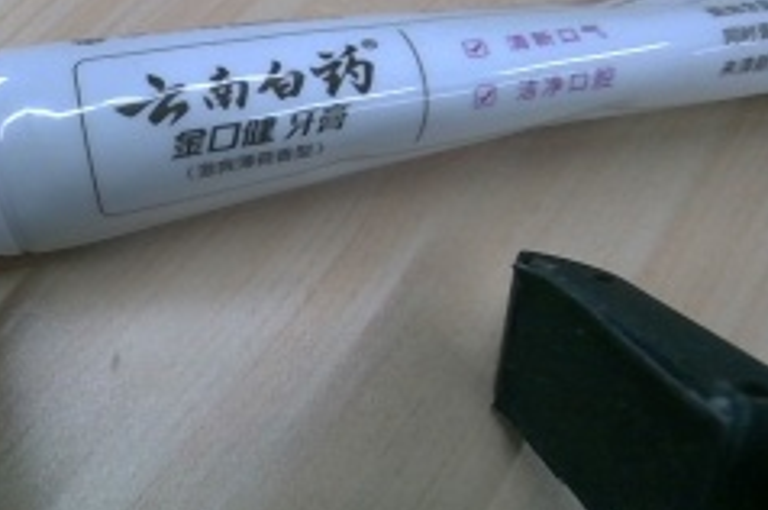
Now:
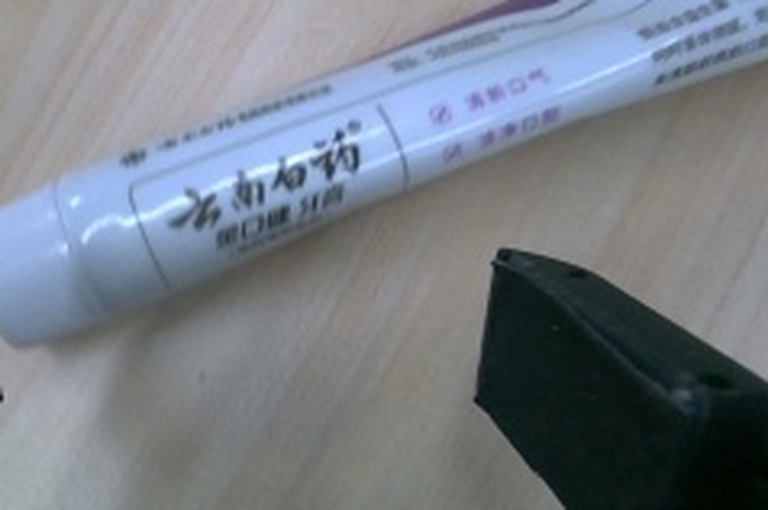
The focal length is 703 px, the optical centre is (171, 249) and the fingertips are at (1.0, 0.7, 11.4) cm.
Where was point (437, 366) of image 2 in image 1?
[434, 371]
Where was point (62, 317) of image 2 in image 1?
out of view
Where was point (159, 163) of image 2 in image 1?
[120, 47]
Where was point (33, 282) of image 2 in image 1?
out of view
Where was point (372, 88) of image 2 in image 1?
[394, 19]
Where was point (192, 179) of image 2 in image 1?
[157, 65]
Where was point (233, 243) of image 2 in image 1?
[196, 156]
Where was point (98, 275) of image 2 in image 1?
[12, 179]
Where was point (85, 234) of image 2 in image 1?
[6, 120]
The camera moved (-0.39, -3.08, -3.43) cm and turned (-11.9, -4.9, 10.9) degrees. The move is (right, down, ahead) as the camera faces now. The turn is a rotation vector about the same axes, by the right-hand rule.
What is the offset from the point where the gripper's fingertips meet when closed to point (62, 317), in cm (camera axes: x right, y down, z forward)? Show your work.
Same point in image 1: out of view, so can't triangulate
Depth ~ 12.8 cm
Right of the camera = (x - centre x) * depth / focal length = (62 - 171) * 12.8 / 703 = -2.0 cm
Down from the camera = (y - centre y) * depth / focal length = (317 - 249) * 12.8 / 703 = 1.2 cm
From the fingertips = (right, down, depth) - fingertips = (-2.0, 1.2, 12.8) - (1.0, 0.7, 11.4) = (-3.0, 0.5, 1.4) cm
If I closed now, would that point be between the fingertips? maybe
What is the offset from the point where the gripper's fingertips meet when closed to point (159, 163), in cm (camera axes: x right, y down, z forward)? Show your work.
Same point in image 1: (120, 47)
Lens distortion: small
Corrected for the turn = (120, 47) rotated by (11.9, 4.9, -10.9) degrees = (123, -112)
Shift in y = -112 - 163 = -275 px
Pixels from centre = -112 - 249 = -361 px
Depth = (focal length * move down - pixels from centre * move ahead) / shift = (703 * (-3.08) - (-361) * (-3.43)) / (-275) = (-2165.24 - 1238.23) / (-275) = -3403.47 / (-275) = 12.4 cm
Right of the camera = (x - centre x) * depth / focal length = (159 - 171) * 12.4 / 703 = -0.2 cm
Down from the camera = (y - centre y) * depth / focal length = (163 - 249) * 12.4 / 703 = -1.5 cm
From the fingertips = (right, down, depth) - fingertips = (-0.2, -1.5, 12.4) - (1.0, 0.7, 11.4) = (-1.2, -2.2, 1.0) cm
If I closed now, would that point be between the fingertips? no
